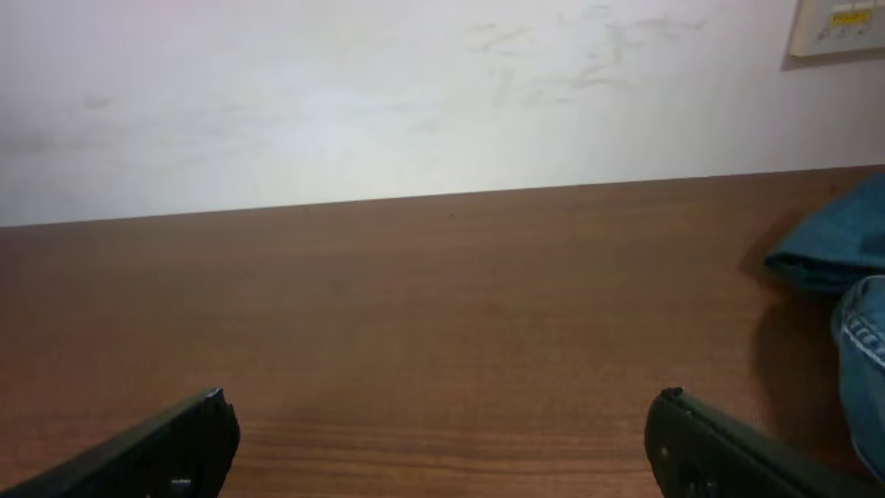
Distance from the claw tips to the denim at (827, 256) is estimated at 15 in.
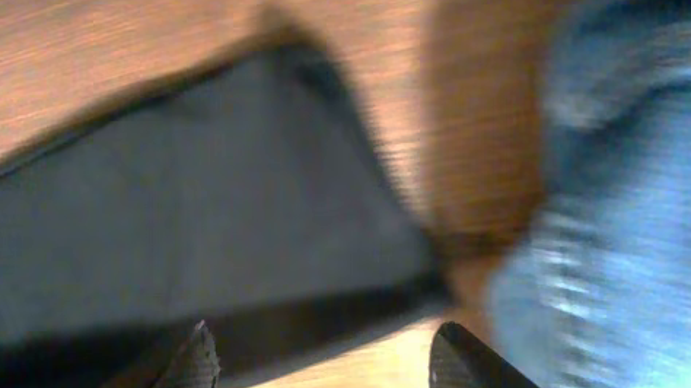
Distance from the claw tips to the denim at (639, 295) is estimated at 3 in.
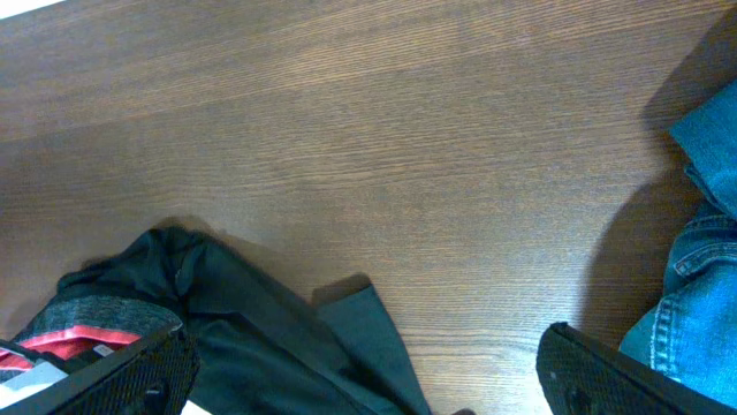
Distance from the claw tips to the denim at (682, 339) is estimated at 11 in.
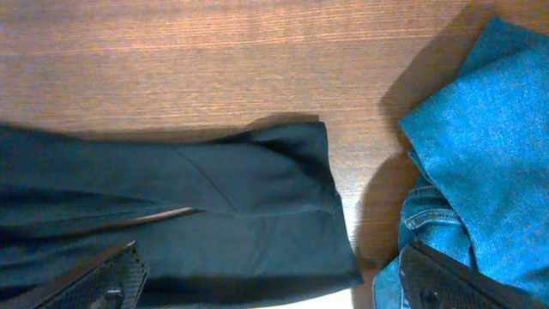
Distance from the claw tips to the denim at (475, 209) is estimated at 10 in.
